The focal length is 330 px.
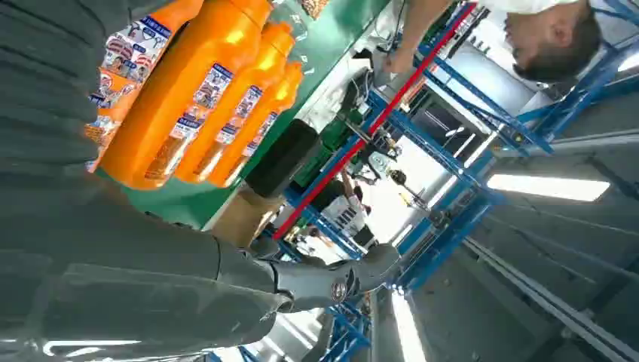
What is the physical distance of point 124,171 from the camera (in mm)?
362

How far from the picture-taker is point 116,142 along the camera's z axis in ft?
1.160

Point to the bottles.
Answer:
(203, 99)

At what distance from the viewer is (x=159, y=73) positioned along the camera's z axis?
347mm

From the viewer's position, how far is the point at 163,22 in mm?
254

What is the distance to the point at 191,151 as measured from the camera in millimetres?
468

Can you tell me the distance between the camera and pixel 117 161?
0.358 m
